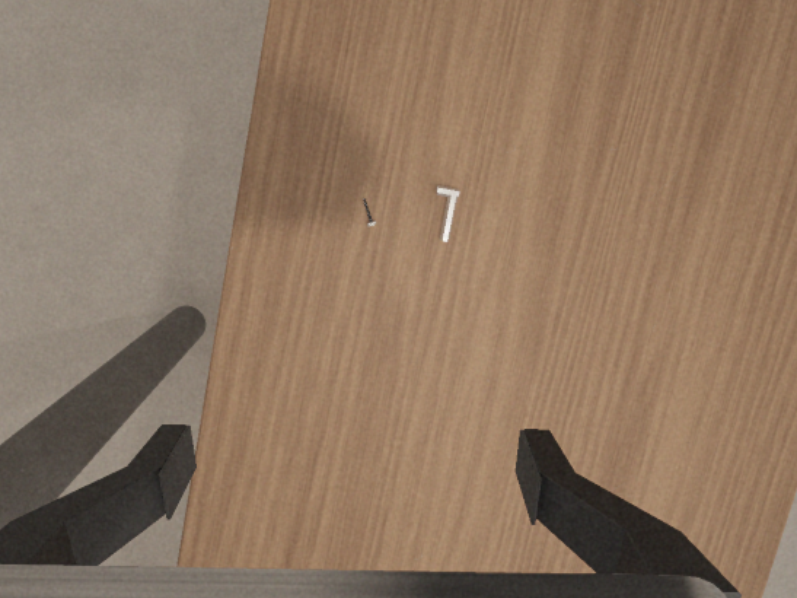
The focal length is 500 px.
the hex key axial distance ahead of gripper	25.8cm
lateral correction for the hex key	Right
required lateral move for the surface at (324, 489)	Left
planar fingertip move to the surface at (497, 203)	9.3cm right and 0.5cm up
